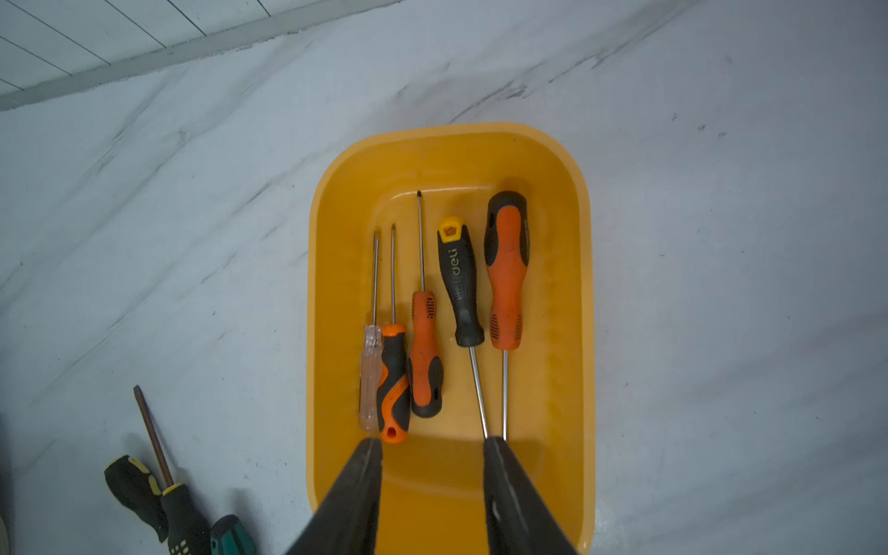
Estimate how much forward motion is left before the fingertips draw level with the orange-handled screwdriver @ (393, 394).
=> Approx. 3.9 inches.
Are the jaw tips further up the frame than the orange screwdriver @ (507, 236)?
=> No.
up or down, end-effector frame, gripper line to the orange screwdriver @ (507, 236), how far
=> 0.8 inches up.
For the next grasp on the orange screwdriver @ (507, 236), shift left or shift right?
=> Right.
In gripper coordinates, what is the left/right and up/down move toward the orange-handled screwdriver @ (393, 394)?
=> 1.2 inches left / 3.1 inches down.
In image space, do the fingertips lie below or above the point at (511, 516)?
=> Above.
